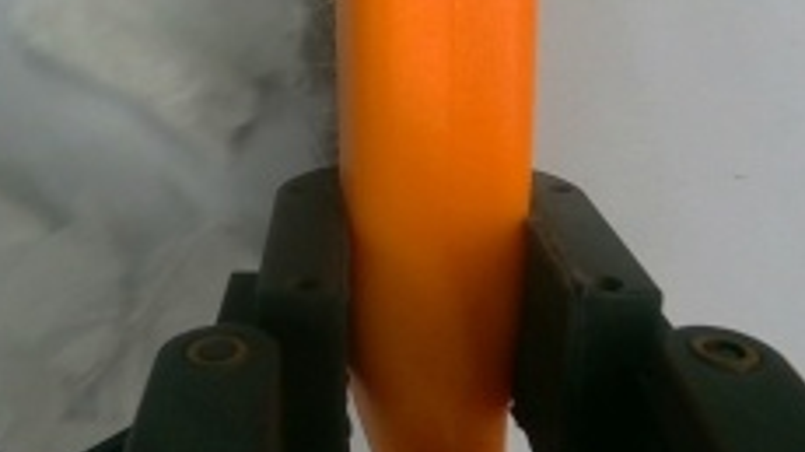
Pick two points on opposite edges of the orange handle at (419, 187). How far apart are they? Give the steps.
Real size ≈ 2.1 cm
Edge pixels: (345, 190), (527, 185)
Apparent size = √((527 − 345)² + (190 − 185)²) = 182 px
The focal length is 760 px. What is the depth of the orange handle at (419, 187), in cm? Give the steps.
Distance = focal length × real size / apparent size = 760 × 2.1 / 182 = 8.8 cm
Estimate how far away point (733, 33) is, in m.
0.175
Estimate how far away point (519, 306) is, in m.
0.092
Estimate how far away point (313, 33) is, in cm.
15.1
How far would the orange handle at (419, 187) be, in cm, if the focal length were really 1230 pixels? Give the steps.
Distance = focal length × real size / apparent size = 1230 × 2.1 / 182 = 14.2 cm
